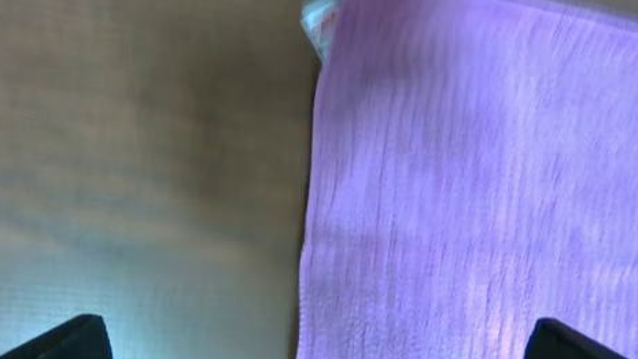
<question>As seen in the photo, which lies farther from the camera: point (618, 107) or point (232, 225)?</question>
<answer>That's point (618, 107).</answer>
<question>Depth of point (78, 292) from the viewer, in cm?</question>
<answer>19.3 centimeters or so.</answer>
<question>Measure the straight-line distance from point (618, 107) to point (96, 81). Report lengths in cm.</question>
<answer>Roughly 29.3 centimeters in a straight line.</answer>
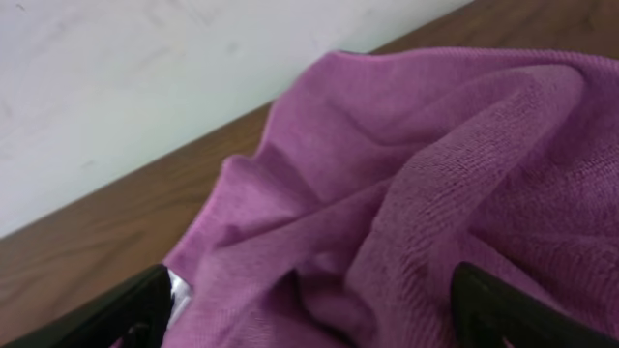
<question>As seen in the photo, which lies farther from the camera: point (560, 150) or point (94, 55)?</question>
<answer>That's point (94, 55).</answer>
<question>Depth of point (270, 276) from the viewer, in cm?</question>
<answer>14.1 centimeters or so.</answer>
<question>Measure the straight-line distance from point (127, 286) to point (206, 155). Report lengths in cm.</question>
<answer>Roughly 18.7 centimeters in a straight line.</answer>
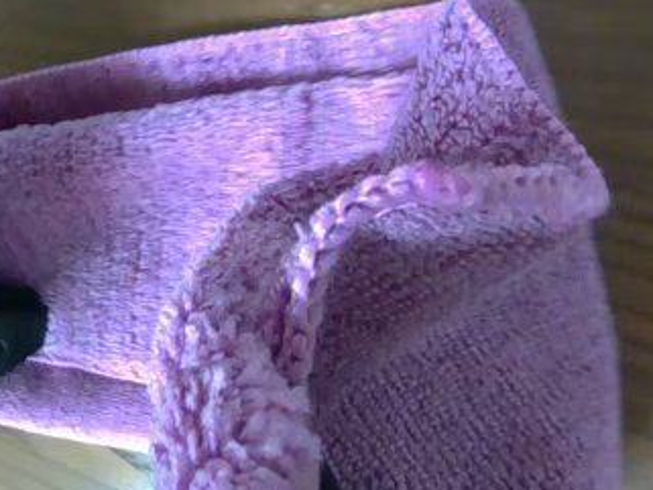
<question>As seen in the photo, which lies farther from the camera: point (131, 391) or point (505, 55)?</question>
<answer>That's point (131, 391).</answer>
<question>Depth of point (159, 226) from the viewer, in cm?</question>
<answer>17.3 centimeters or so.</answer>
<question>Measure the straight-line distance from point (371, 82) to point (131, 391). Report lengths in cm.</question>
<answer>Roughly 10.7 centimeters in a straight line.</answer>
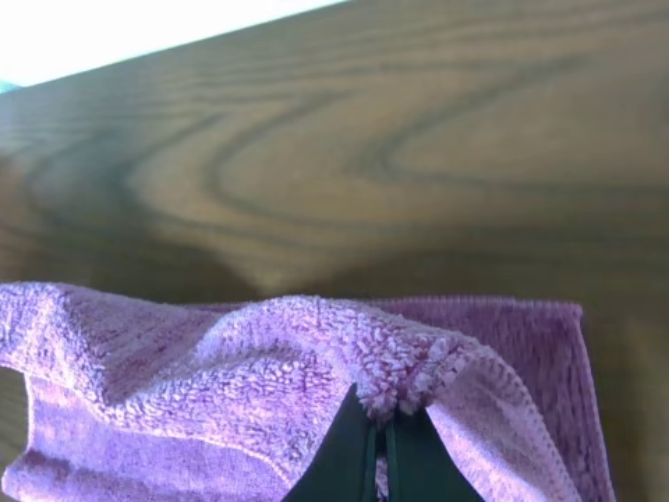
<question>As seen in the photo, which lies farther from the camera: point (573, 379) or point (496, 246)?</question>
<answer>That's point (496, 246).</answer>
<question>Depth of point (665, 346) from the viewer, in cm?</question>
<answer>14.1 centimeters or so.</answer>
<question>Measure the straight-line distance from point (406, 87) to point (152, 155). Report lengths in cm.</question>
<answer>Roughly 18.2 centimeters in a straight line.</answer>
